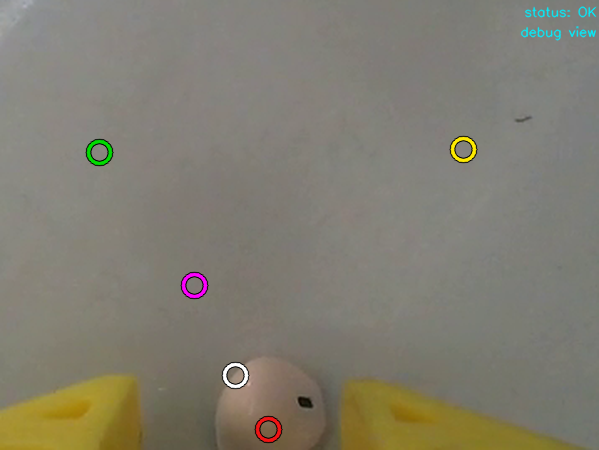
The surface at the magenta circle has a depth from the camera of 109mm.
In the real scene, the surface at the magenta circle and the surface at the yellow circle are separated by 51mm, point to point.
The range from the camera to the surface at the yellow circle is 115mm.
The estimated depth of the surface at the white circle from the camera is 108mm.
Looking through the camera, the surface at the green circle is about 108mm away.
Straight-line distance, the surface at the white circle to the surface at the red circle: 10mm.
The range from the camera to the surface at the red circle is 105mm.
